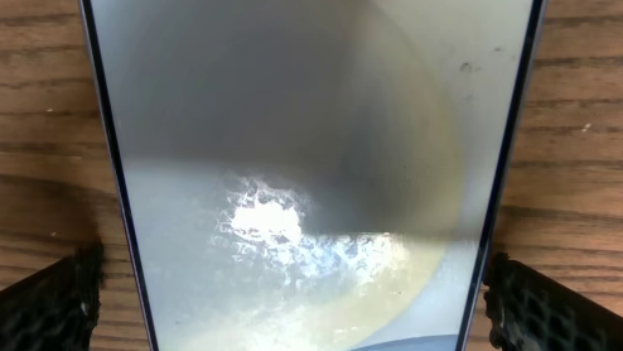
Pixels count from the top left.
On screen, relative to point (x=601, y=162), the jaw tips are lower.
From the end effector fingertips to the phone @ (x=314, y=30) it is 57 millimeters.
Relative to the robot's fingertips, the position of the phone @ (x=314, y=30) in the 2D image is higher.
